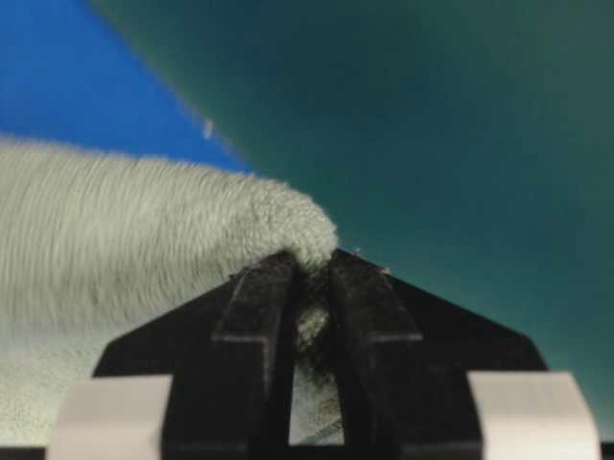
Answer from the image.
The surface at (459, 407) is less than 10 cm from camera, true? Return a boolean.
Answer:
true
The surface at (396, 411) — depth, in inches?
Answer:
3.1 in
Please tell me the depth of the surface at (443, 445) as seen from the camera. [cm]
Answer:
7.6 cm
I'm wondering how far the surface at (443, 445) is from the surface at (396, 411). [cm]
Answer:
0.7 cm
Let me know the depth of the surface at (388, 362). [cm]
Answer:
8.5 cm
